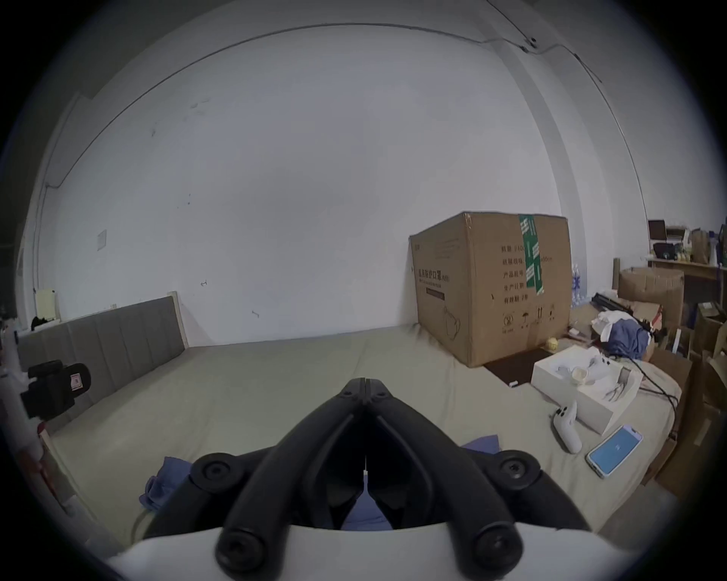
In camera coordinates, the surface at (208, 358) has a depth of 91 centimeters.
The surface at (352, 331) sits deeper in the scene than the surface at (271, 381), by 54 centimeters.
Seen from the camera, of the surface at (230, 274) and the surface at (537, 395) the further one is the surface at (230, 274).
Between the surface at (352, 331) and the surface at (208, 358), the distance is 82 centimeters.
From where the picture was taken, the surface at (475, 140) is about 112 centimeters away.
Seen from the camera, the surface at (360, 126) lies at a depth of 107 centimeters.
